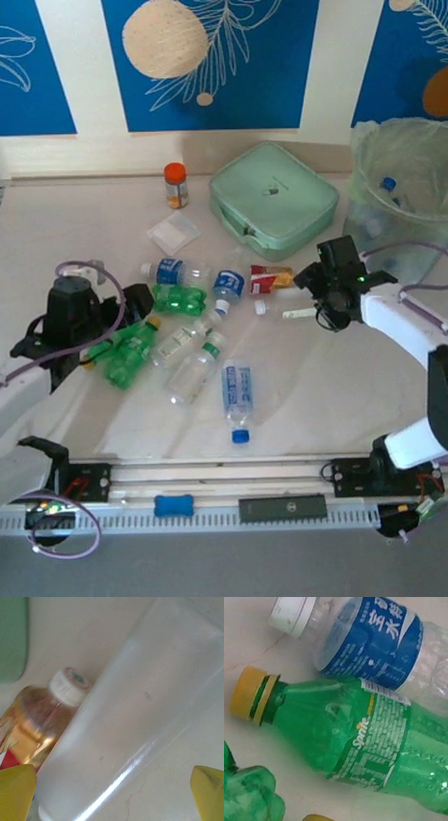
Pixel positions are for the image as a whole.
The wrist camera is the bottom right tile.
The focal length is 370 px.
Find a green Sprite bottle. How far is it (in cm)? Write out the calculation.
Location: (381, 738)
Endpoints: (351, 784), (380, 692)
Apparent size = sqrt((380 - 351)^2 + (784 - 692)^2) = 96 px
Physical size: about 5.4 cm
Distance = focal length * physical size / apparent size = 370 * 5.4 / 96 = 20.8 cm
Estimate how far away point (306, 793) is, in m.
0.224
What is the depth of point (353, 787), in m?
0.242
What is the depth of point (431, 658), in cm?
23.4
